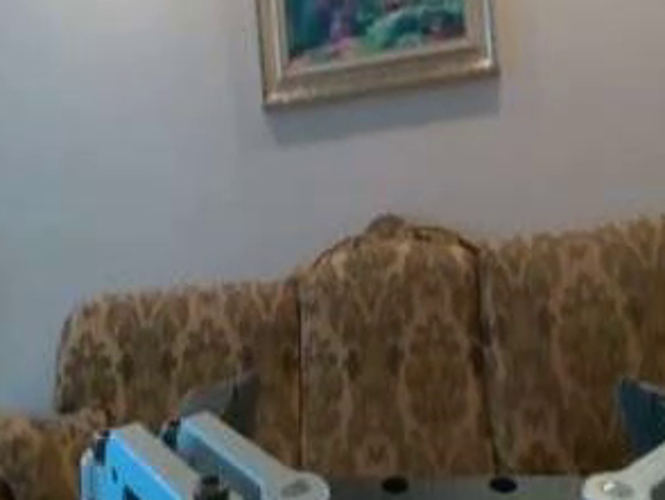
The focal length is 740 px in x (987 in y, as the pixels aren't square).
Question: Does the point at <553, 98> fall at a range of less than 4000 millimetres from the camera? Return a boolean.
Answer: True

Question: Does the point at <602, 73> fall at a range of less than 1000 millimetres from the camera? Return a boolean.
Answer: False

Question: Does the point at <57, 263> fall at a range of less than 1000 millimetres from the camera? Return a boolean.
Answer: False

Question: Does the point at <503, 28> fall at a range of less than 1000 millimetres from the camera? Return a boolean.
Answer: False

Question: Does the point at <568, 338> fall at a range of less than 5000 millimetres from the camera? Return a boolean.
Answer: True

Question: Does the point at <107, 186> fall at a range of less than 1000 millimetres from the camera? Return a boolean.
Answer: False

